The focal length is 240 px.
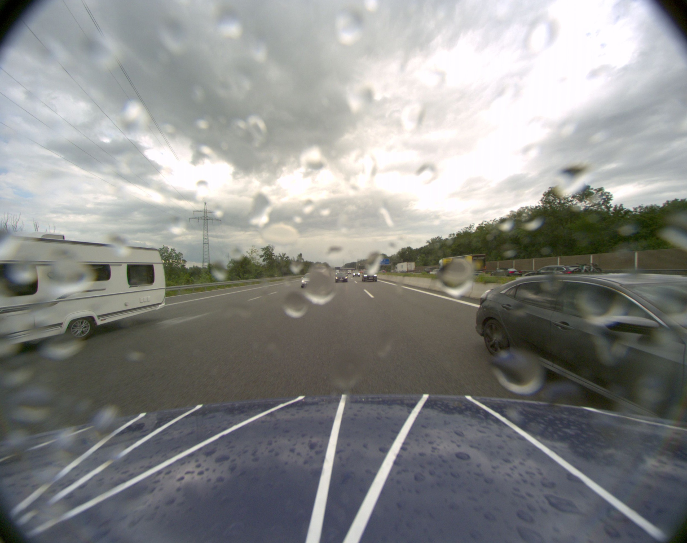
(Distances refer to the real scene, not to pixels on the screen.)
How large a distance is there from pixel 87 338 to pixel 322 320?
6176mm

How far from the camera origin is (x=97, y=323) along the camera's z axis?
6.35 m

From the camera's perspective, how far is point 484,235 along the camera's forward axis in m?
61.1

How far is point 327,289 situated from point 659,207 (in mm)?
97462

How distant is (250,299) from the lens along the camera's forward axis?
1555cm

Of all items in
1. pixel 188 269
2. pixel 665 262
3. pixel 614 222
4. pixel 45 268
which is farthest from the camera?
pixel 188 269

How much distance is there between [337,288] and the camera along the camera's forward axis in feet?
73.7

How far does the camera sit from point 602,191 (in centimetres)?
3932

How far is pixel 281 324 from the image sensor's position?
7819 millimetres

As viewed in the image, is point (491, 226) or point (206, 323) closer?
point (206, 323)

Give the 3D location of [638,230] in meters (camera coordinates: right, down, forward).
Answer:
(39.75, -5.92, 32.62)

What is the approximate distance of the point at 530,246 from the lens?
47926 mm

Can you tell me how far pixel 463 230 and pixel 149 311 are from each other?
85159 mm

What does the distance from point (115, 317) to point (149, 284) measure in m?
1.60

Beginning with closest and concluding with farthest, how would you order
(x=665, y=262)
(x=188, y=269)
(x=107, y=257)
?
(x=107, y=257) < (x=665, y=262) < (x=188, y=269)

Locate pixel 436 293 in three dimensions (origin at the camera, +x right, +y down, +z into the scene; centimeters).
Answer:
(609, 126, 1601)

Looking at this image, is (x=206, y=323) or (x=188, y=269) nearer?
(x=206, y=323)

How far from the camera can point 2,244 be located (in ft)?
15.2

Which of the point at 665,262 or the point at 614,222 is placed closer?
the point at 665,262

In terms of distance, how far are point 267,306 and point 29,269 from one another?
7620 mm

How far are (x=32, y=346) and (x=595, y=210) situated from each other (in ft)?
179

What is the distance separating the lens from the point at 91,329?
623 cm

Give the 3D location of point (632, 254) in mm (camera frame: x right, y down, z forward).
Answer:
(33932, -2319, 28439)
